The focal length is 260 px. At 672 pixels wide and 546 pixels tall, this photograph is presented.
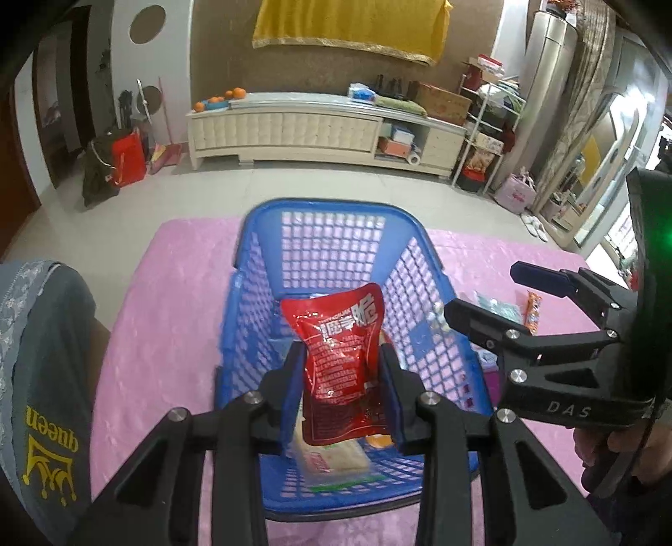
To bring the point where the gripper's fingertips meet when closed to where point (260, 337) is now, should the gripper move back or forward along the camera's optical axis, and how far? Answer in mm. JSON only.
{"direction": "forward", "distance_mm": 100}

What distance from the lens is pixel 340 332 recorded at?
123 mm

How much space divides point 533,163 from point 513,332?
2098 millimetres

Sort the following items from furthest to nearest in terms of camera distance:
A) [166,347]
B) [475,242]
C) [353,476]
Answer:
[475,242] > [166,347] > [353,476]

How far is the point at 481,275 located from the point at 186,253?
0.492m

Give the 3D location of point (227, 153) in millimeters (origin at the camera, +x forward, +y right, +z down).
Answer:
(1274, -668, -755)

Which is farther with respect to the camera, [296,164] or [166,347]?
[296,164]

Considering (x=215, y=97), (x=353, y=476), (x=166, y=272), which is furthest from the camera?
(x=215, y=97)

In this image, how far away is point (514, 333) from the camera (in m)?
0.093

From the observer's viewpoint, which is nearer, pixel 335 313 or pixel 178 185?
pixel 335 313

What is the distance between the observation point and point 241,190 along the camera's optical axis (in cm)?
120.5

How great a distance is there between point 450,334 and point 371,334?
10.1 cm

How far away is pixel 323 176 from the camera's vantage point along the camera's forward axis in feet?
4.490

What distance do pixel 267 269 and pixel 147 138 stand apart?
1.802 meters

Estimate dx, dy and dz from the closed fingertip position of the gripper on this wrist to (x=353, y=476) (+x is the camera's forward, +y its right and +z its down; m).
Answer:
(0.006, 0.009, 0.096)

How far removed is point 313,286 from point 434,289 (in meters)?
0.160

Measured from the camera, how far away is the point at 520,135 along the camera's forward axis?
1.239 metres

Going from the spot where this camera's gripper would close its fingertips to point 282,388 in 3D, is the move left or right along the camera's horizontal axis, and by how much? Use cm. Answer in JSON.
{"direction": "left", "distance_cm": 2.1}

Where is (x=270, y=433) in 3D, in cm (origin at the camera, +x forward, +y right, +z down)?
(6.6, -2.1, 4.6)

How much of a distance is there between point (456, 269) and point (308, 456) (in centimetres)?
37.0

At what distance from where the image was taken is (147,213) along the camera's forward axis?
40.11 inches

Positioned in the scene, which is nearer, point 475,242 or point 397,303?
point 397,303

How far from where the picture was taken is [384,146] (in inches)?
55.14

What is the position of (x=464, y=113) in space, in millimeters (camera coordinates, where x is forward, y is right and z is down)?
(1246, 795, -1083)

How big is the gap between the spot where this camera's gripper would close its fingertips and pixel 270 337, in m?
0.168

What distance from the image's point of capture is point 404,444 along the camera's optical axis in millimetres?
65

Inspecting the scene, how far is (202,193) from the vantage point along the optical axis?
3.789 ft
